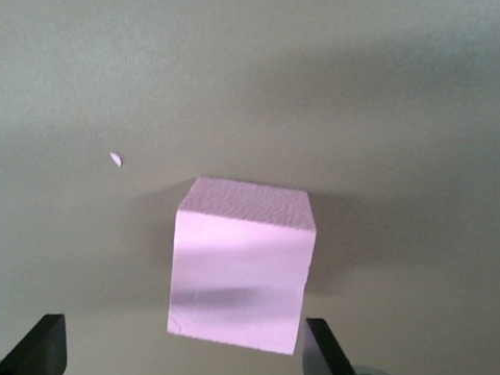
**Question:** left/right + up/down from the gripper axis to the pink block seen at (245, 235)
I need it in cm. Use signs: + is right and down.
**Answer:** (2.5, -4.0)

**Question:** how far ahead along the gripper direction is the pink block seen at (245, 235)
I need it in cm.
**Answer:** 1.1

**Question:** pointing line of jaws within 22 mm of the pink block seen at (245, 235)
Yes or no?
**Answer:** No

